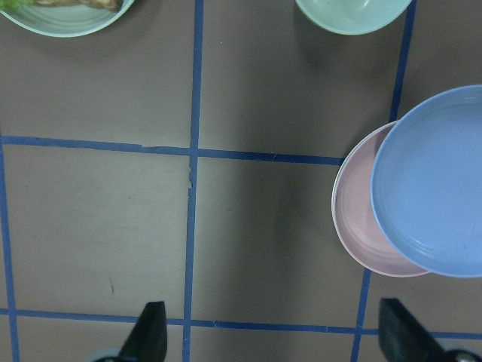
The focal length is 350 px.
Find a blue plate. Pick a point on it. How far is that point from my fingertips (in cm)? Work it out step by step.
Where the fingertips would meet: pixel (269, 307), depth ≈ 16.0 cm
Blue plate: pixel (427, 166), depth ≈ 43.7 cm
Ahead = object depth − fingertip depth = 43.7 − 16.0 = 27.7 cm
Right of the fingertips ≈ 21.8 cm
Down from the fingertips ≈ -7.6 cm
Total distance = √(ahead² + right² + down²) = √(27.7² + 21.8² + (-7.6)²) = 36.1 cm
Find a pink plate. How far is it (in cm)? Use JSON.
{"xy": [362, 237], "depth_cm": 45.5}
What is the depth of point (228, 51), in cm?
41.5
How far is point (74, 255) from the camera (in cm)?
46.9
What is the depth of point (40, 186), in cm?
44.9
